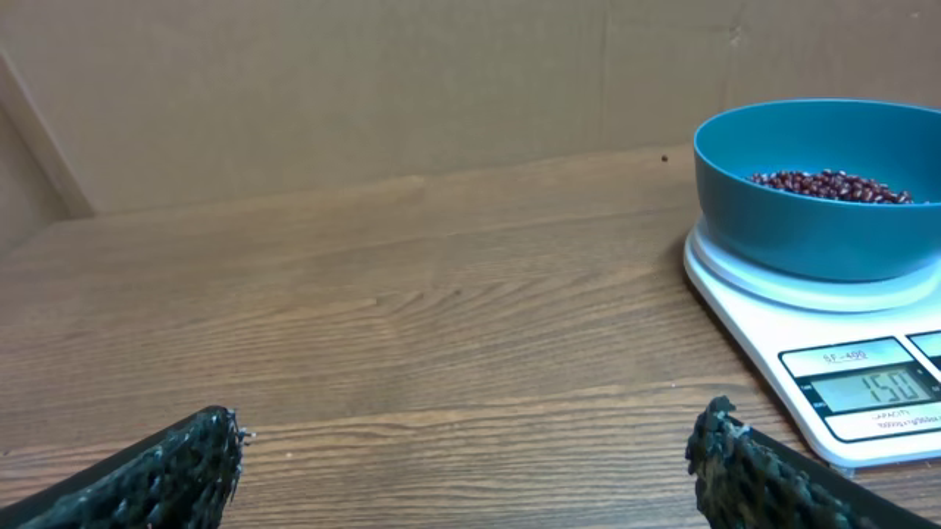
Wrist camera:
How far are the pincers' tips from the bowl located at <815, 237> in cm? Format: JSON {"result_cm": 25.3}
How far left or right should I steer the arm to line up with the scale located at <838, 338> in cm? Format: JSON Positive means right. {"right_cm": 20.9}
How far forward along the tool axis does the display located at <884, 387> sit relative to the gripper's fingertips in cm? Format: JSON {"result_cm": 12.2}
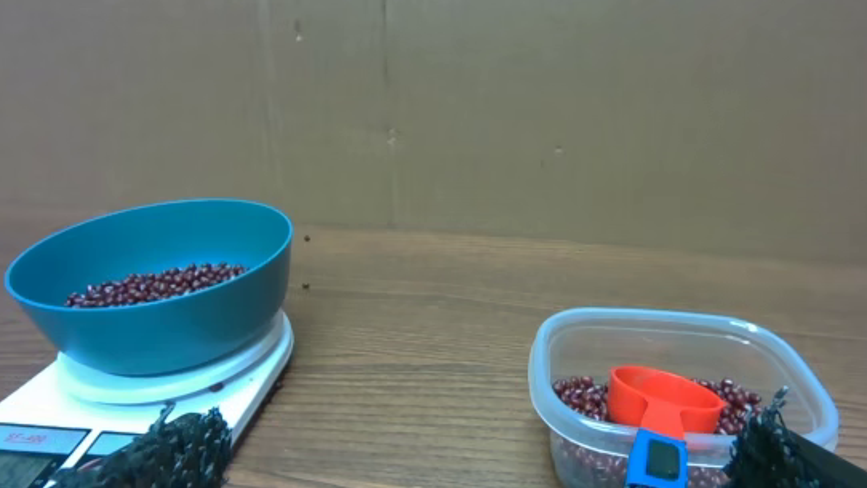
How far are the pincers' tips from the scale located at <75, 415> in cm? Format: JSON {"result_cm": 33.6}
How far left or right should I steer the arm to line up with the blue bowl located at <157, 336> in cm? Format: JSON Positive means right. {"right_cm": -18.9}
How far forward along the tool axis does the plastic tub located at <711, 348> sit relative to the gripper's fingertips in cm? Format: JSON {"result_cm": 21.3}
